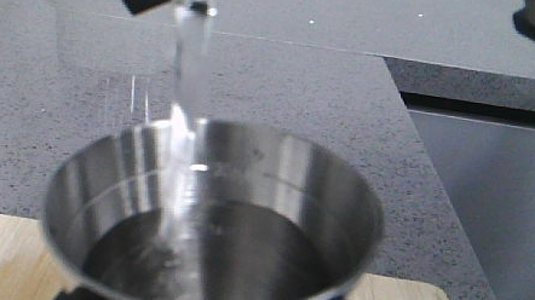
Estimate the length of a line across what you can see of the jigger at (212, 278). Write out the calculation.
Physical span ≈ 4.1 cm
Endpoints: (68, 278), (356, 278)
Span in the image = 356 - 68 = 288 px
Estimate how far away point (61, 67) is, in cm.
54.3
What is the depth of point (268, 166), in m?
0.11
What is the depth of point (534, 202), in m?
0.75
